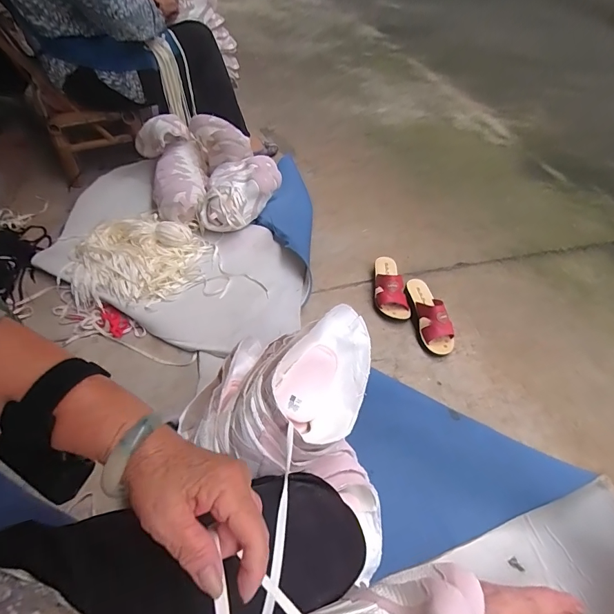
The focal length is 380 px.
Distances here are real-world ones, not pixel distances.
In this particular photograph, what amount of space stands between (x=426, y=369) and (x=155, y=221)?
2.728 feet

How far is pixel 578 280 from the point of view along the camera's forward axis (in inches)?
46.15

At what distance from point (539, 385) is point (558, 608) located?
1.509 feet

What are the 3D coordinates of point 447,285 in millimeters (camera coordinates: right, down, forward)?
(405, -63, 1106)

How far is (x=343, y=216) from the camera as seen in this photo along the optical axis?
128.9cm

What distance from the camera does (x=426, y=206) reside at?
129.8cm

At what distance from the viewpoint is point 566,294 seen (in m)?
1.14

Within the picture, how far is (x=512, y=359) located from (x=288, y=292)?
1.949ft

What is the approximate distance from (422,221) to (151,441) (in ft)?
3.83

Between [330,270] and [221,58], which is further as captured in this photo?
[221,58]

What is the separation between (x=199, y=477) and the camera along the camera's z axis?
0.788 ft

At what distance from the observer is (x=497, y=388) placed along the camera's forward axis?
90.6 cm

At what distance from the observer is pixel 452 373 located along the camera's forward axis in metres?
0.92

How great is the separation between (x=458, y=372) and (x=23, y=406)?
34.38 inches

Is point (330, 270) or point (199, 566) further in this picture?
point (330, 270)

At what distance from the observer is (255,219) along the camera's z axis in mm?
1176

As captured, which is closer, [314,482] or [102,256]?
[314,482]

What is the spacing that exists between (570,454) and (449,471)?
287 millimetres

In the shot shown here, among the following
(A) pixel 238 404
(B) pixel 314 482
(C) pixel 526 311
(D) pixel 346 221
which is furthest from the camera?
(D) pixel 346 221

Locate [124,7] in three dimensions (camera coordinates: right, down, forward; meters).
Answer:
(-0.433, -0.709, 0.910)

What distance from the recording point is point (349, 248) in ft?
3.85

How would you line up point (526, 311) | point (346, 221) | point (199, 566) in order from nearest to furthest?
point (199, 566)
point (526, 311)
point (346, 221)

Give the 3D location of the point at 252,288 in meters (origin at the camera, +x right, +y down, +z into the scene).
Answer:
(-0.145, -0.049, 1.024)
